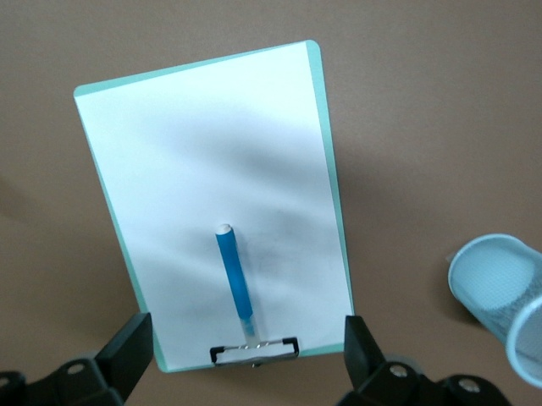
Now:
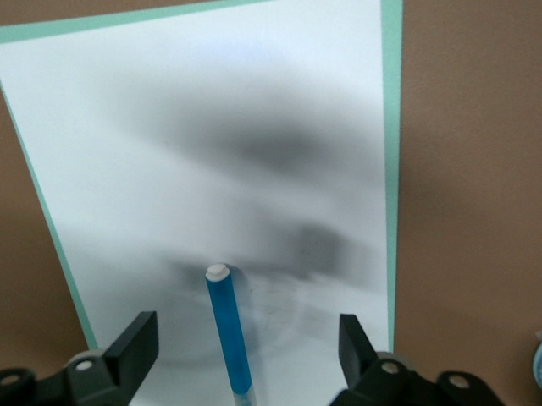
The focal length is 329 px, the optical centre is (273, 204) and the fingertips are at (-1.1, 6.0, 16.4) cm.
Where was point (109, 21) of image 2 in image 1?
[147, 76]
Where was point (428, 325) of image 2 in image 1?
[371, 260]
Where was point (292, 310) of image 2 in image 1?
[276, 255]
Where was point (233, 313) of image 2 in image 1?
[235, 258]
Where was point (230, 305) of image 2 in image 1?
[233, 252]
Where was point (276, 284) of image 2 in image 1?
[263, 237]
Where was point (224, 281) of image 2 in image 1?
[228, 234]
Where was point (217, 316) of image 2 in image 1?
[225, 262]
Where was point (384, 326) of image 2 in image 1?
[340, 263]
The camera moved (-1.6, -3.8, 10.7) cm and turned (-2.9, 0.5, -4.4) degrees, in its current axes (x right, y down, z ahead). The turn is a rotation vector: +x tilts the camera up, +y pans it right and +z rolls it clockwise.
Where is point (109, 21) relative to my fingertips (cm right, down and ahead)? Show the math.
In image 1: (147, 76)
Lens distortion: small
Without the rotation = (147, 76) rotated by (2.9, -0.5, 4.4) degrees = (152, 46)
Shift in x = 152 - 109 = 43 px
Pixels from centre = 152 - 273 = -121 px
Depth = (focal length × move right - pixels from centre × move ahead) / shift = (329 × (-1.6) - (-121) × 10.7) / 43 = (-526.4 - (-1294.7)) / 43 = 768.3 / 43 = 17.9 cm
Right of the camera ≈ -9.1 cm
Down from the camera ≈ -10.2 cm
From the fingertips = (right, down, depth) - fingertips = (-9.1, -10.2, 17.9) - (-1.1, 6.0, 16.4) = (-8.0, -16.2, 1.5) cm
Between the fingers? no
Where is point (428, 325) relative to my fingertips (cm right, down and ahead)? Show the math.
In image 1: (371, 260)
Lens distortion: small
Without the rotation = (371, 260) rotated by (2.9, -0.5, 4.4) degrees = (363, 250)
Shift in y = 250 - 325 = -75 px
Pixels from centre = 250 - 204 = 46 px
Depth = (focal length × move down - pixels from centre × move ahead) / shift = (329 × (-3.8) - 46 × 10.7) / (-75) = (-1250.2 - 492.2) / (-75) = -1742.4 / (-75) = 23.2 cm
Right of the camera = (x - centre x) × depth / focal length = (428 - 273) × 23.2 / 329 = 10.9 cm
Down from the camera = (y - centre y) × depth / focal length = (325 - 204) × 23.2 / 329 = 8.5 cm
From the fingertips = (right, down, depth) - fingertips = (10.9, 8.5, 23.2) - (-1.1, 6.0, 16.4) = (12.0, 2.5, 6.8) cm
Between the fingers? no
